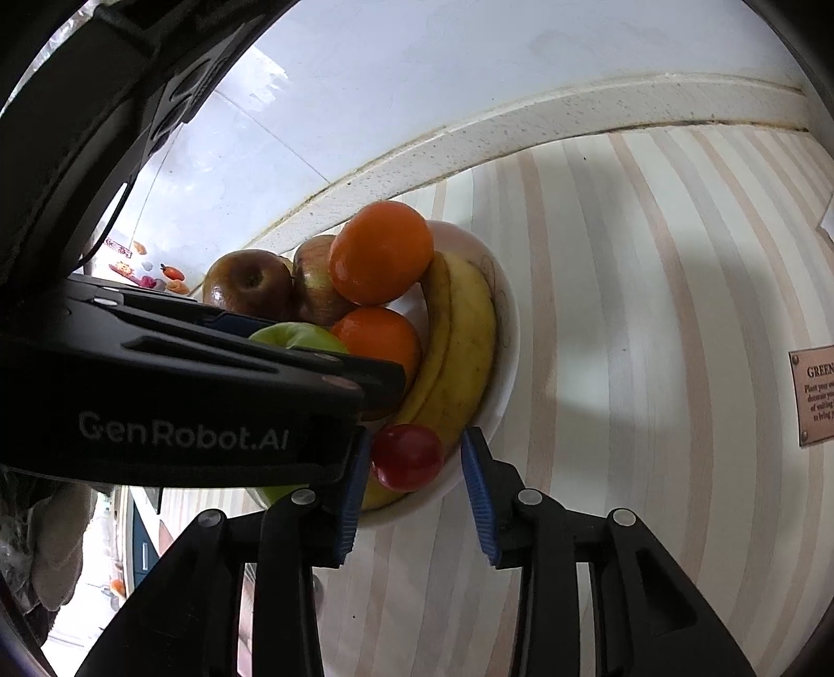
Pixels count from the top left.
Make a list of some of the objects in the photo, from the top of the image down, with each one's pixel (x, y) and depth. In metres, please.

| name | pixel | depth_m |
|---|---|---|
| white plate | [447, 236] | 0.189 |
| orange fruit | [387, 247] | 0.152 |
| brown red apple | [316, 301] | 0.201 |
| yellow banana | [451, 382] | 0.143 |

